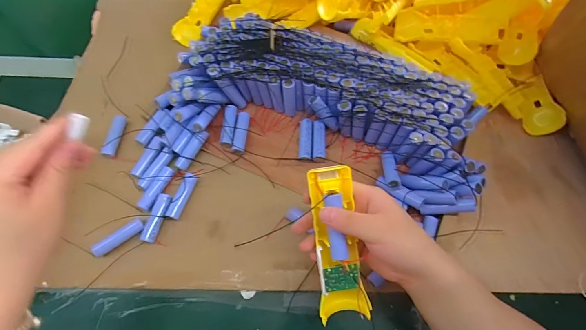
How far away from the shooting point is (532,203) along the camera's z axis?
45.6 centimetres

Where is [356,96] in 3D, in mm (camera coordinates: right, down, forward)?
(86, -91, 415)

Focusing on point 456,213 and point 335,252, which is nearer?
point 335,252

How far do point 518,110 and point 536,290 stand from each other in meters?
0.262

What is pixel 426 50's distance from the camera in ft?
1.692

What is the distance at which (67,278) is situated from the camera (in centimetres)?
39.0

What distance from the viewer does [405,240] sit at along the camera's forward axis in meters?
0.281

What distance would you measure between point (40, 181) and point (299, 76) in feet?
1.027

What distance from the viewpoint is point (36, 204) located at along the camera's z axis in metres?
0.228

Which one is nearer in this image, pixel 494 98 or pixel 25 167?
pixel 25 167

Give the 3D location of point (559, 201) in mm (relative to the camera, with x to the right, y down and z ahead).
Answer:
(396, 54, 458)

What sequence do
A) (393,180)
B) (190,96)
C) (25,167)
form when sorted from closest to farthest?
(25,167) → (393,180) → (190,96)

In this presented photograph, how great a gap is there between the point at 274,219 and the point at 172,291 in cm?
16.0

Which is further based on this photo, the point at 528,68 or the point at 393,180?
the point at 528,68

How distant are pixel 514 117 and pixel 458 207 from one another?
21.3 centimetres

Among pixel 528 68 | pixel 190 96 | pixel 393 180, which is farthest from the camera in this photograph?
pixel 528 68

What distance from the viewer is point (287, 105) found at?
18.57 inches

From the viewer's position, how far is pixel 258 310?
390 millimetres

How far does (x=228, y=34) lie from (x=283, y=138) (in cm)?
17.9

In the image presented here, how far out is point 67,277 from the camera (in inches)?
15.37

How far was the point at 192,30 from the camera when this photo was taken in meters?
0.548

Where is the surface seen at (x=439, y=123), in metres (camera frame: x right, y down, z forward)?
(0.193, -0.055, 0.407)

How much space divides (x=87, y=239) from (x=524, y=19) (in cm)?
70.5
